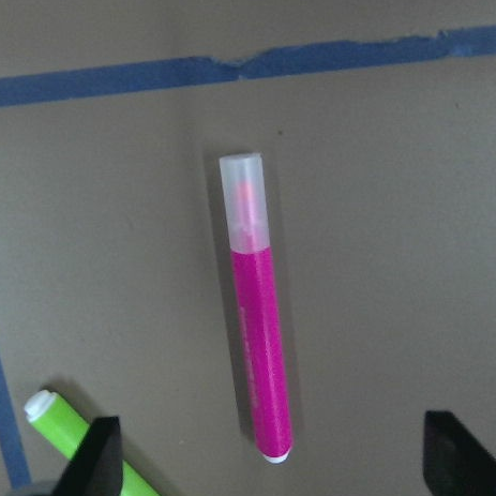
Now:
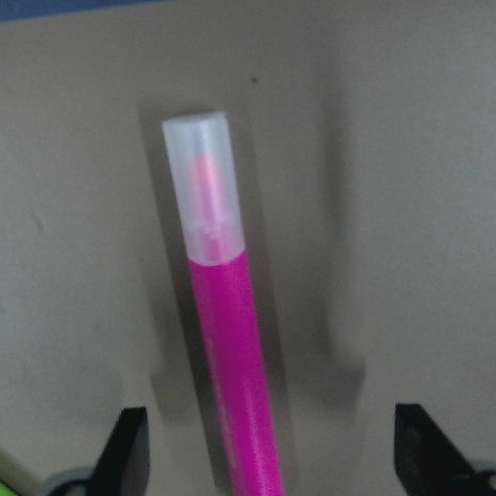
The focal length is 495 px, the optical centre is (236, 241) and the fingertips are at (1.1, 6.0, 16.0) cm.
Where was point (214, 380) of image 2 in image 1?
[244, 339]
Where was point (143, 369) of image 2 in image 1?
[193, 330]
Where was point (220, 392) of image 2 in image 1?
[249, 345]
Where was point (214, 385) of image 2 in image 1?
[244, 342]
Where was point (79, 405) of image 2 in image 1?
[145, 359]
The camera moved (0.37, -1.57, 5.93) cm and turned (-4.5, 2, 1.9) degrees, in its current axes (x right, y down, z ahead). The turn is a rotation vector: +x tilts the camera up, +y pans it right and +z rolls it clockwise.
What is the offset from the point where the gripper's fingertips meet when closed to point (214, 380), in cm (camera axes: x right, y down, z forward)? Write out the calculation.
In image 1: (244, 339)
Lens distortion: small
With the camera's turn undone = (244, 339) rotated by (4.5, -2, -1.9) degrees = (229, 299)
Disparity in y = 299 − 380 = -81 px
Pixels from centre = 299 − 241 = 58 px
Depth = (focal length × move down − pixels from centre × move ahead) ÷ disparity = (495 × (-1.57) − 58 × 5.93) ÷ (-81) = (-777.15 − 343.94) ÷ (-81) = -1121.09 ÷ (-81) = 13.8 cm
Right of the camera = (x − centre x) × depth ÷ focal length = (214 − 236) × 13.8 ÷ 495 = -0.6 cm
Down from the camera = (y − centre y) × depth ÷ focal length = (380 − 241) × 13.8 ÷ 495 = 3.9 cm
Offset = (right, down, depth) − fingertips = (-0.6, 3.9, 13.8) − (1.1, 6.0, 16.0) = (-1.7, -2.1, -2.2) cm
If I closed now, would that point be between the fingertips? no
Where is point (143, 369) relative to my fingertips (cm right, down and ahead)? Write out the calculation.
In image 1: (193, 330)
Lens distortion: small
With the camera's turn undone = (193, 330) rotated by (4.5, -2, -1.9) degrees = (178, 292)
Disparity in y = 292 − 369 = -77 px
Pixels from centre = 292 − 241 = 51 px
Depth = (focal length × move down − pixels from centre × move ahead) ÷ disparity = (495 × (-1.57) − 51 × 5.93) ÷ (-77) = (-777.15 − 302.43) ÷ (-77) = -1079.58 ÷ (-77) = 14.0 cm
Right of the camera = (x − centre x) × depth ÷ focal length = (143 − 236) × 14.0 ÷ 495 = -2.6 cm
Down from the camera = (y − centre y) × depth ÷ focal length = (369 − 241) × 14.0 ÷ 495 = 3.6 cm
Offset = (right, down, depth) − fingertips = (-2.6, 3.6, 14.0) − (1.1, 6.0, 16.0) = (-3.7, -2.4, -2.0) cm
If I closed now, would that point be between the fingertips? no
